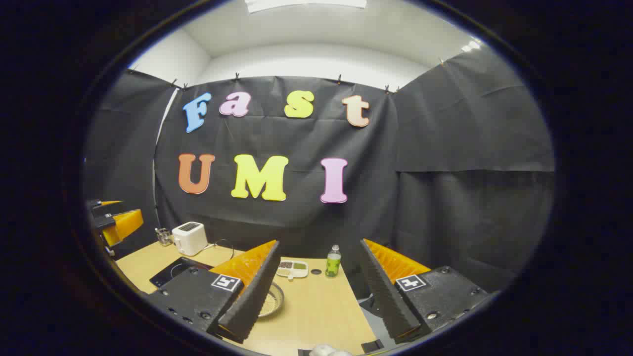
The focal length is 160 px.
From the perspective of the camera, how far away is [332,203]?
98.3 centimetres

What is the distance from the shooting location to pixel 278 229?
3.095ft

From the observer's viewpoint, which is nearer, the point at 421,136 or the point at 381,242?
the point at 421,136

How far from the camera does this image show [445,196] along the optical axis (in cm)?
57.5

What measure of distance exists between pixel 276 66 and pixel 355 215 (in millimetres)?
1532

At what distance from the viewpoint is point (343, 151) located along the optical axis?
98.9 centimetres

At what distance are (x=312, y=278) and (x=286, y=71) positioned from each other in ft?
5.378

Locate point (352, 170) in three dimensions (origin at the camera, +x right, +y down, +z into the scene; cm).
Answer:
(21.4, -7.7, 97.4)

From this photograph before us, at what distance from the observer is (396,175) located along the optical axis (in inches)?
38.79

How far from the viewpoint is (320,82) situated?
100.0 cm

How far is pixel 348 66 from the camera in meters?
1.046

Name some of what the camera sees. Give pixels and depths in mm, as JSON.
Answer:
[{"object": "white divided dish", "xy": [292, 267], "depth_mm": 694}]

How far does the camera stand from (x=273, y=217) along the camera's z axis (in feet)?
3.113

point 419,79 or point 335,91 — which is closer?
point 419,79

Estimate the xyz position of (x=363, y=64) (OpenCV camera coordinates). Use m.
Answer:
(0.428, -1.245, 1.053)

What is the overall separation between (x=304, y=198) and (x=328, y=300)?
67.2 centimetres

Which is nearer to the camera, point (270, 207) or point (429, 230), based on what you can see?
point (429, 230)

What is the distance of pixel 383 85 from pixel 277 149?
42.30 inches
